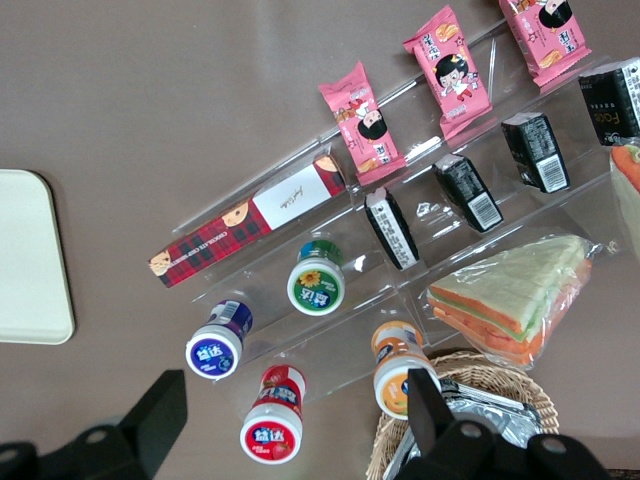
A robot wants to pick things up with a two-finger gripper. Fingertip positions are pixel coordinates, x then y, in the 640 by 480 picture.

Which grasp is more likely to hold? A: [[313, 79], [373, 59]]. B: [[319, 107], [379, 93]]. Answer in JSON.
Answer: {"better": "B", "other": "slips"}

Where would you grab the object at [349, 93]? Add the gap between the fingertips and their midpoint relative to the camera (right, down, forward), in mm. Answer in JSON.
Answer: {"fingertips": [[331, 123], [377, 92]], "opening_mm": 62, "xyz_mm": [34, -153, 445]}

